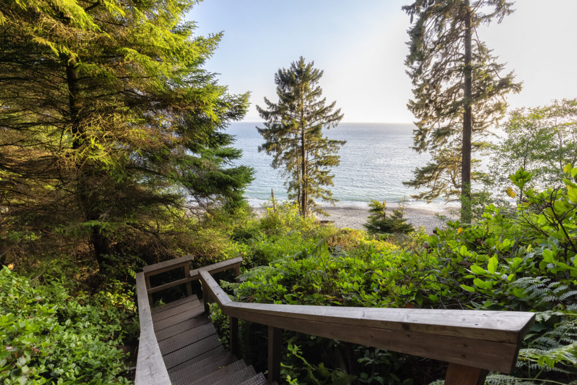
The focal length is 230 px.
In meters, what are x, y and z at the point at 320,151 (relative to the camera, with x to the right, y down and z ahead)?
(2.35, -2.99, 17.11)

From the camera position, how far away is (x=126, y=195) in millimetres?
4277

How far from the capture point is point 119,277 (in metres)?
4.62

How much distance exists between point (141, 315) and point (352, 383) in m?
2.24

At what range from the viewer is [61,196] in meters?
3.85

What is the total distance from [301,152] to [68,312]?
14.7 meters

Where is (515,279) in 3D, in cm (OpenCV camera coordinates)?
(116, 45, 118)

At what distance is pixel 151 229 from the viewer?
15.8 ft

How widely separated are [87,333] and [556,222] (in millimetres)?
3962

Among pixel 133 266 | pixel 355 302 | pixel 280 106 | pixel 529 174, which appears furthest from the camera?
pixel 280 106

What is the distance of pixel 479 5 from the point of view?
9102mm

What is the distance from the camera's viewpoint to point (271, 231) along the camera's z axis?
7.66m

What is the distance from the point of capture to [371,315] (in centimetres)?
94

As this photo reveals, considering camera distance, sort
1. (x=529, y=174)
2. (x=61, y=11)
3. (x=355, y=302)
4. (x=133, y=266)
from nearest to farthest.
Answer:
(x=529, y=174) < (x=355, y=302) < (x=61, y=11) < (x=133, y=266)

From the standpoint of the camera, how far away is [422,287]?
147 cm

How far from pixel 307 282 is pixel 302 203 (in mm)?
14601

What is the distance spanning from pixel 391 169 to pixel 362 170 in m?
5.23

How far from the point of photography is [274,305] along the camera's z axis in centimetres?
164

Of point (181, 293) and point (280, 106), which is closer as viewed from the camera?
point (181, 293)

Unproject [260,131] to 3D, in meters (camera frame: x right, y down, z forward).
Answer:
(-1.97, -4.30, 16.39)

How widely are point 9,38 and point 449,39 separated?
13434mm

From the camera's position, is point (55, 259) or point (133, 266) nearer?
point (55, 259)

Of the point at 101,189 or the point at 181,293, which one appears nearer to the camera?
the point at 101,189
